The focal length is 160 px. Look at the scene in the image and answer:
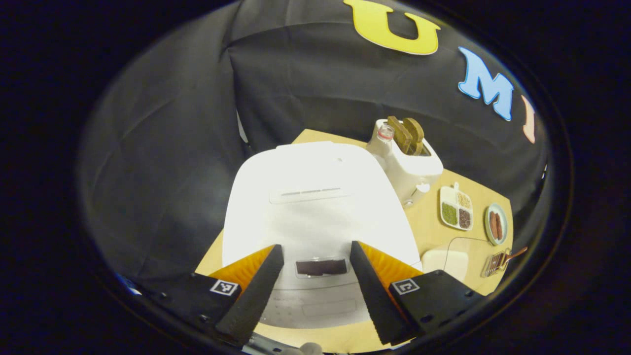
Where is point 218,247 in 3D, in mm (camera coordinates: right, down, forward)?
(-271, 214, 336)

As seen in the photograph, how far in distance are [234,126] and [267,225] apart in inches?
27.54

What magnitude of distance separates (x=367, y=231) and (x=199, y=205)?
32.46 inches

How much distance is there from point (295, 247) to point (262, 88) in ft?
2.330

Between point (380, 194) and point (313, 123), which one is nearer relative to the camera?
point (380, 194)

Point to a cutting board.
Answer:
[446,259]

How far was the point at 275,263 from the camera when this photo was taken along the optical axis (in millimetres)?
121

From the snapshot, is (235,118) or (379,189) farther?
(235,118)

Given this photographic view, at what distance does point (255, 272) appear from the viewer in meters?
0.090

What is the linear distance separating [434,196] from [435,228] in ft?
0.433

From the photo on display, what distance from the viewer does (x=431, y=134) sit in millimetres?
518

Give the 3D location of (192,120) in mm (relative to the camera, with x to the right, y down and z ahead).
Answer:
(-519, -282, 460)

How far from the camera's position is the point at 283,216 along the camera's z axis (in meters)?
0.195

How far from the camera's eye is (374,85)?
0.448 metres

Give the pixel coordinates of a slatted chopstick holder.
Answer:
[493,264]

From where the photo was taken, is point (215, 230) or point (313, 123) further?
point (215, 230)

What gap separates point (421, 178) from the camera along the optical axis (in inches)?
12.12

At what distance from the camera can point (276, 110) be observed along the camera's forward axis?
2.127 feet

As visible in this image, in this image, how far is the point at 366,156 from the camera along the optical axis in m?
0.280

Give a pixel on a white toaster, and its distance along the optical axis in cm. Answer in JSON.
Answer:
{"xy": [412, 162], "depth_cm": 31.2}

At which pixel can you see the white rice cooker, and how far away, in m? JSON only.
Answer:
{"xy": [316, 196], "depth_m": 0.217}

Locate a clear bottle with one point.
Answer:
(383, 136)
